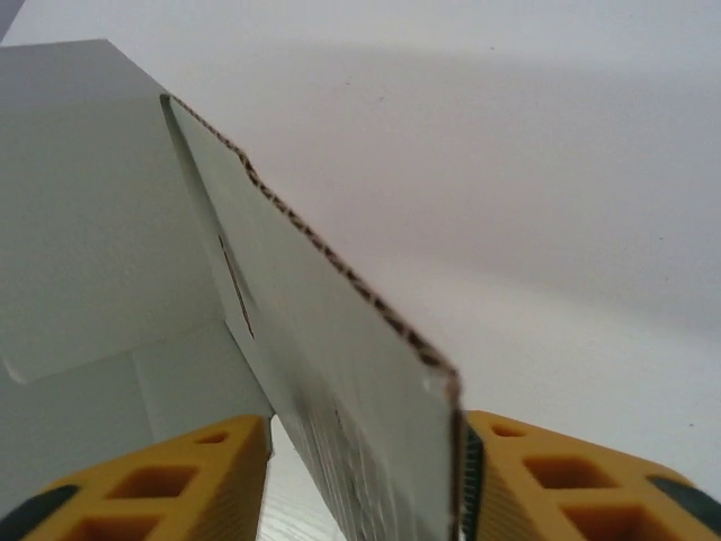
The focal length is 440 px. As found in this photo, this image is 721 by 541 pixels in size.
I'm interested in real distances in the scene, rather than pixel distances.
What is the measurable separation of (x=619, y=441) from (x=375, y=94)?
0.290m

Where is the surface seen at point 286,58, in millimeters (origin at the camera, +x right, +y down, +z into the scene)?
(-68, -191, 395)

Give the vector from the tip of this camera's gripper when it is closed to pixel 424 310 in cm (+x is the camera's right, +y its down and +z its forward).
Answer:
(3.9, -0.9, 19.4)

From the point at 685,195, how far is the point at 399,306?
0.606 feet

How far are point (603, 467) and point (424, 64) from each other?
0.339 metres

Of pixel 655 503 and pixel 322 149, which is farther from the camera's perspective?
pixel 322 149

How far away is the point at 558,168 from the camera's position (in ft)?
0.945

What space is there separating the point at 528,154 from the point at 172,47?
1.235 ft

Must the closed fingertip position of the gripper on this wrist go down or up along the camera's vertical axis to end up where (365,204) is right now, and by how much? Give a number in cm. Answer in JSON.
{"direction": "up", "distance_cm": 8.4}

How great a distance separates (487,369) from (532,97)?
0.192m

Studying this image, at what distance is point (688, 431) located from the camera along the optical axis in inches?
8.90

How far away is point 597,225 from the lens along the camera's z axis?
0.270m

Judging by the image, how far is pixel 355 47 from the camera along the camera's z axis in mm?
373

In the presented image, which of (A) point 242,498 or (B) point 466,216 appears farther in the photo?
(B) point 466,216

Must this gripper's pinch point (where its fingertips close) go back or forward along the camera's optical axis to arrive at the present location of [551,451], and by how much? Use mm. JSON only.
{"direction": "back", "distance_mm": 21}

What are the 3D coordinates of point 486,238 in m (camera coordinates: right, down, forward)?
(0.081, -0.021, 0.289)

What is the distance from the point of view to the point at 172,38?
0.455 meters

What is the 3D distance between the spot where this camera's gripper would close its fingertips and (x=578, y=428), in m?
0.197

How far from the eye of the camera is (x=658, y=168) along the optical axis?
26.9cm

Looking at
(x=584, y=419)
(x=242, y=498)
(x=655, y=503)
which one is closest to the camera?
(x=655, y=503)

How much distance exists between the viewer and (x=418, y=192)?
1.032 feet

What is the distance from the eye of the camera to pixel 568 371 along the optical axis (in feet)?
0.824

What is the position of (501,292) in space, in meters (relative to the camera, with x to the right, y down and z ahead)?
(0.087, 0.014, 0.276)

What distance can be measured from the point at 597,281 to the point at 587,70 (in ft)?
0.498

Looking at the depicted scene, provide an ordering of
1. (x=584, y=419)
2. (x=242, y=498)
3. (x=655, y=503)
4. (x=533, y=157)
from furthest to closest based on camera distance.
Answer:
(x=533, y=157)
(x=584, y=419)
(x=242, y=498)
(x=655, y=503)

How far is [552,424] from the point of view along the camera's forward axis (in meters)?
0.246

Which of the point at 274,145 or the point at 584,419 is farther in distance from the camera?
the point at 274,145
